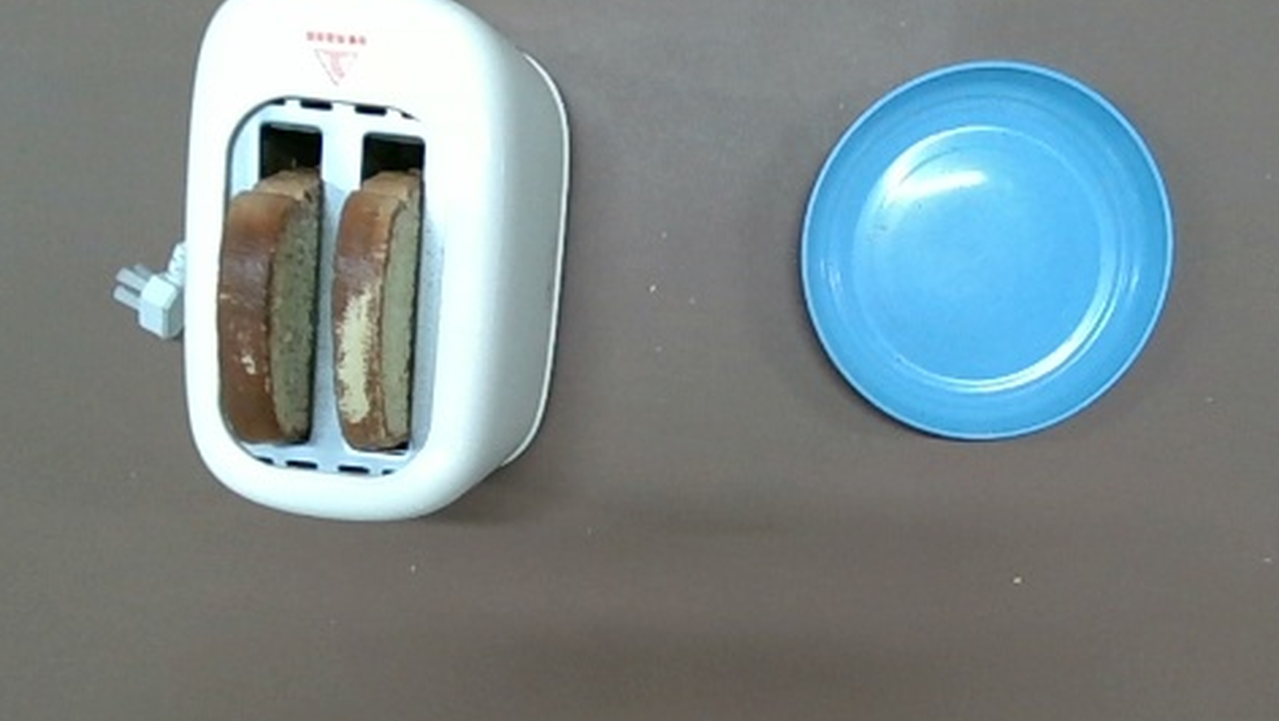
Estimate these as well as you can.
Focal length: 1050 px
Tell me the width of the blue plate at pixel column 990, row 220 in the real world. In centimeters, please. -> 19.6 cm
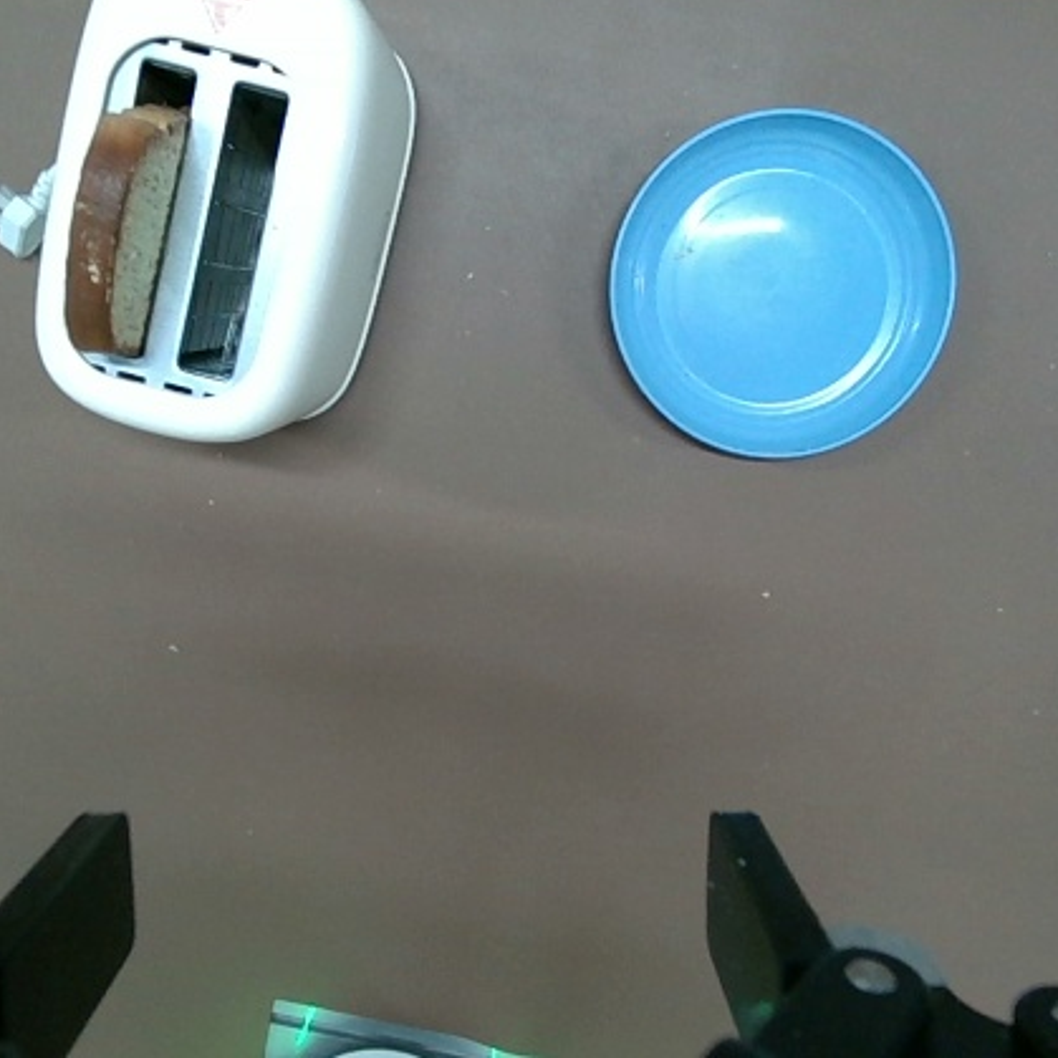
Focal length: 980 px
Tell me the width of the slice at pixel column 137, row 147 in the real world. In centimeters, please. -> 4.1 cm
